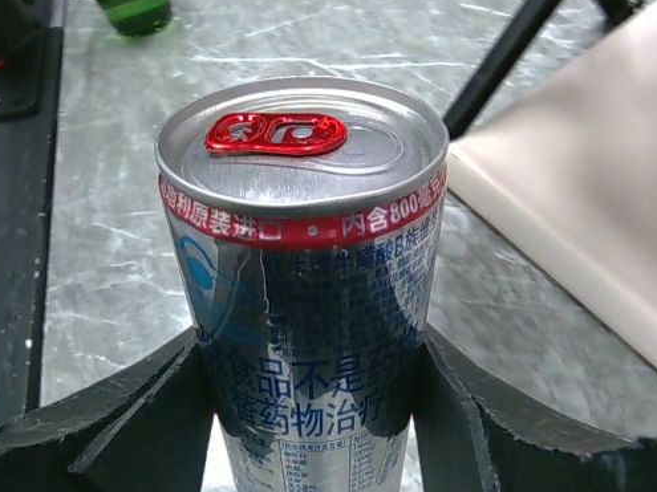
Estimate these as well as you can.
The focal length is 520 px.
How far back from the lens is the spot at pixel (x=158, y=476)? Answer: 9cm.
Distance of the spot at pixel (x=260, y=474) from the lens? Answer: 12cm.
In this image, is the spot at pixel (x=408, y=230) over 20cm away from the camera? Answer: No.
Of the spot at pixel (x=631, y=369) and the spot at pixel (x=243, y=472), which one is farther from the camera? Answer: The spot at pixel (x=631, y=369).
Checking: how far is the spot at pixel (x=215, y=147) from my camera right now? Answer: 9cm.
Please report the distance between the lens and the spot at pixel (x=191, y=488). Answer: 11cm.
